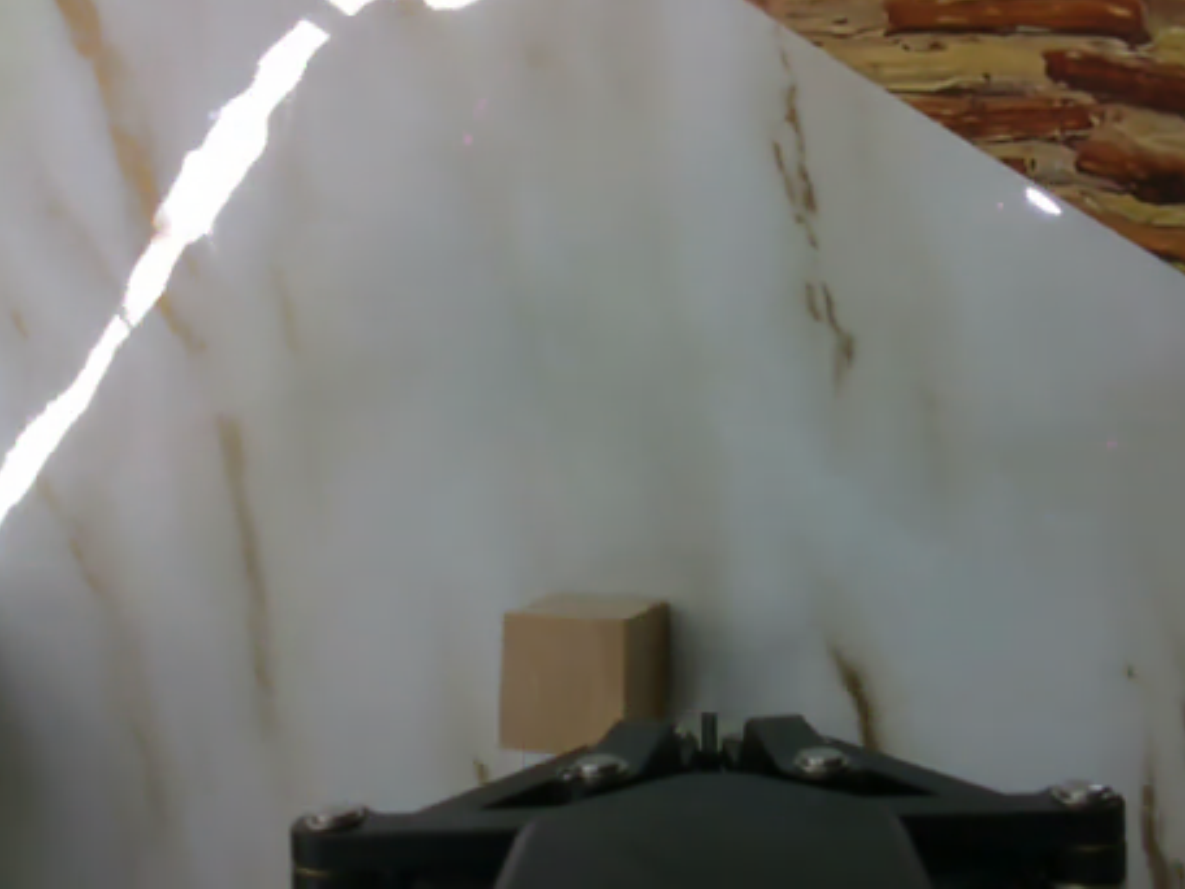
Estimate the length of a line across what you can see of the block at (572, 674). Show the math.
Physical span ≈ 4.1 cm
Edge pixels: (502, 674), (671, 674)
Apparent span = 671 − 502 = 169 px
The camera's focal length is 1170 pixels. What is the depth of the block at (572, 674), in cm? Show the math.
Distance = focal length × physical span / apparent span = 1170 × 4.1 / 169 = 28.4 cm
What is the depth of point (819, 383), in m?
0.282
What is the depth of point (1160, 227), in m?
0.266
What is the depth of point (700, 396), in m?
0.289
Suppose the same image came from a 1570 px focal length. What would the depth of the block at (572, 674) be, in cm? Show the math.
Distance = focal length × physical span / apparent span = 1570 × 4.1 / 169 = 38.1 cm
